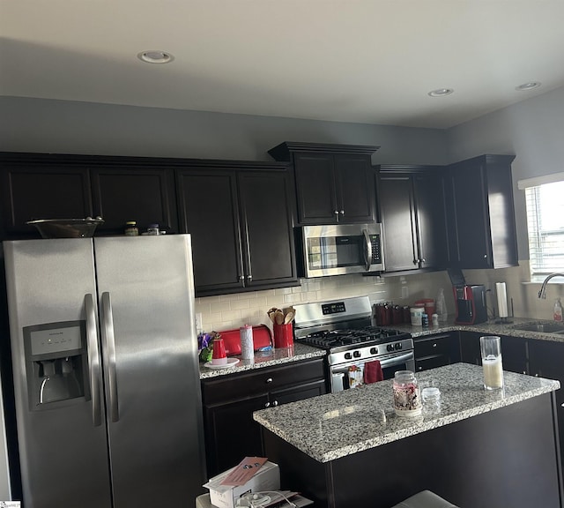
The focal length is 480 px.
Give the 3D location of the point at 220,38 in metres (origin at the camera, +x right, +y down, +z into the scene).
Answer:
(-0.33, -1.15, 2.56)

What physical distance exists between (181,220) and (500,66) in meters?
2.43

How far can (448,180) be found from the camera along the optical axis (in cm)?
456

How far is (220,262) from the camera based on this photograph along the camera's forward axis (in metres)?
3.49

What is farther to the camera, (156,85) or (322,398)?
(156,85)

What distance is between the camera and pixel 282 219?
375 cm

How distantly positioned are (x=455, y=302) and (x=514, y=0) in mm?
2987

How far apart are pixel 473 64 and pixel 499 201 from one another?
1.46 meters

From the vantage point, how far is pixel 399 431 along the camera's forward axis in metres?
1.74

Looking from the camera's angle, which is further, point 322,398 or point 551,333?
point 551,333

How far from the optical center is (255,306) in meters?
3.93

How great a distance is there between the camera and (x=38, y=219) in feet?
9.71

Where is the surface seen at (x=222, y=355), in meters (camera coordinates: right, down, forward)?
(-0.43, 0.73, 3.44)

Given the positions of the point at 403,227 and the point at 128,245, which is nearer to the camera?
the point at 128,245

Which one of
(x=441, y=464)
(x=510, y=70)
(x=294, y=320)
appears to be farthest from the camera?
(x=294, y=320)

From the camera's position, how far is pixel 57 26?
2338 millimetres

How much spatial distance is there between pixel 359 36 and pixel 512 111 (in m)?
2.28

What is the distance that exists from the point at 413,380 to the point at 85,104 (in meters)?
2.89

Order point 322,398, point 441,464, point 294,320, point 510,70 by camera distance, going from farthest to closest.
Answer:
point 294,320, point 510,70, point 322,398, point 441,464

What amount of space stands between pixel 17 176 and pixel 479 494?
297 cm

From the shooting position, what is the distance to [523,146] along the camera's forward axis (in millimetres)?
4211

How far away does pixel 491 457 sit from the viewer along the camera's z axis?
2.07 meters

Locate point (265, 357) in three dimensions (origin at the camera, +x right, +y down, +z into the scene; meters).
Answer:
(-0.12, 0.75, 3.48)
